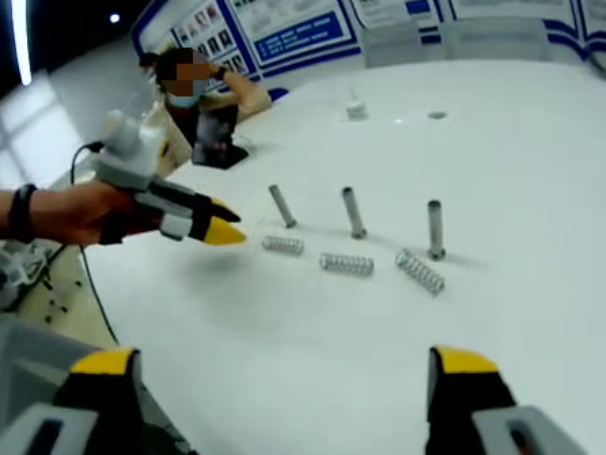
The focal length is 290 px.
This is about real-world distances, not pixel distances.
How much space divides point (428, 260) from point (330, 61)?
96.56 inches

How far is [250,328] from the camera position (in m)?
0.250

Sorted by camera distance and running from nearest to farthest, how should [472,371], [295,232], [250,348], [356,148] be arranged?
[472,371] → [250,348] → [295,232] → [356,148]

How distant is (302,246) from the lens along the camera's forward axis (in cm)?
31.0

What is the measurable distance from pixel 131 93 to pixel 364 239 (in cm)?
488.2

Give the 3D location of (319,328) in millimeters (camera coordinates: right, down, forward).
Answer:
(15, 84, 227)

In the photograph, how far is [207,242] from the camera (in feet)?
0.979

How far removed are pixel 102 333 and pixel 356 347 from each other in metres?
1.921

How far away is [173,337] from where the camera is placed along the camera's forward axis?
10.52 inches

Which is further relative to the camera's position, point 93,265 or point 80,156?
point 80,156

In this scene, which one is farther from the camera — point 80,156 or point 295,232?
point 80,156

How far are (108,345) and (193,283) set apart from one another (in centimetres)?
158.4

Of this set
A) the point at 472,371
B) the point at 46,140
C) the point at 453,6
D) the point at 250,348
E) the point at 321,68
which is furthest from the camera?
the point at 46,140

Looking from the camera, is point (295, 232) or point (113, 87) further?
point (113, 87)

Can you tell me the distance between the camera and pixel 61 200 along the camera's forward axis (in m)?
0.208

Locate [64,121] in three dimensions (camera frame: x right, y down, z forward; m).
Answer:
(-3.483, -1.546, 2.889)

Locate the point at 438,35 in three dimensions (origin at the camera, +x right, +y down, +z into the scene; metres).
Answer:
(0.996, -1.352, 1.539)

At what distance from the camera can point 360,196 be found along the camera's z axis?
35.3 cm

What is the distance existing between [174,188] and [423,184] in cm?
30.4

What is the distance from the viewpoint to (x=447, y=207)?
28.1 centimetres

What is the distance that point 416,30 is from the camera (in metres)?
1.464

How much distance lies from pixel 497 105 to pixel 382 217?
0.388m

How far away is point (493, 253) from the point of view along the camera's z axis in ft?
0.701
